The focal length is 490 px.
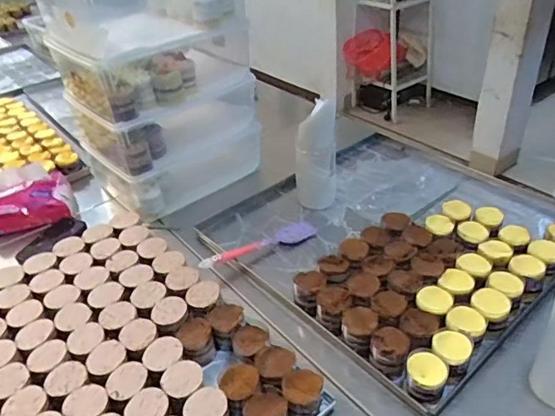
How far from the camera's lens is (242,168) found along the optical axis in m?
1.186

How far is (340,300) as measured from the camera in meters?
0.795

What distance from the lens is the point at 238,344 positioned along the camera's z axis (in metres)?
0.754

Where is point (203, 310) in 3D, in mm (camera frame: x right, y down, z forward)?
(-120, 168, 803)

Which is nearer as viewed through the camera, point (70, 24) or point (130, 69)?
point (70, 24)

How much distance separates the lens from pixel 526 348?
74.3cm

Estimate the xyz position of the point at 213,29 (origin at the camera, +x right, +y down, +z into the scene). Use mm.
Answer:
(-134, -373, 1029)

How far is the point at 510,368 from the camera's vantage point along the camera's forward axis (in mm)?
728

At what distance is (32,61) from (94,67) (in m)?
1.419

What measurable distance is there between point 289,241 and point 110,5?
657 millimetres

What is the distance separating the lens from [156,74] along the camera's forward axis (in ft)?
3.331

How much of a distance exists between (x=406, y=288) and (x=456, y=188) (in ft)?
1.347

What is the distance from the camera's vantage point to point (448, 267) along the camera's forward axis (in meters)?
0.856

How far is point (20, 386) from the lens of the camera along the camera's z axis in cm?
70.2

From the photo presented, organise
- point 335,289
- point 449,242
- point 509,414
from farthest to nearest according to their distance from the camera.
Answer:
1. point 449,242
2. point 335,289
3. point 509,414

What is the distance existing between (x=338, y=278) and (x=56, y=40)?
2.354 ft

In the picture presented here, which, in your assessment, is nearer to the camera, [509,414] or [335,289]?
[509,414]

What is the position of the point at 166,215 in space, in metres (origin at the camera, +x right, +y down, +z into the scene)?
(-0.249, 0.016, 1.108)

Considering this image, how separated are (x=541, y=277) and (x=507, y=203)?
0.971ft

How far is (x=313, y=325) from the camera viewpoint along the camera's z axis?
0.828m

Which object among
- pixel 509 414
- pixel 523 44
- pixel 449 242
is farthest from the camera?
pixel 523 44

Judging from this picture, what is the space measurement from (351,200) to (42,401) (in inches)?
27.99
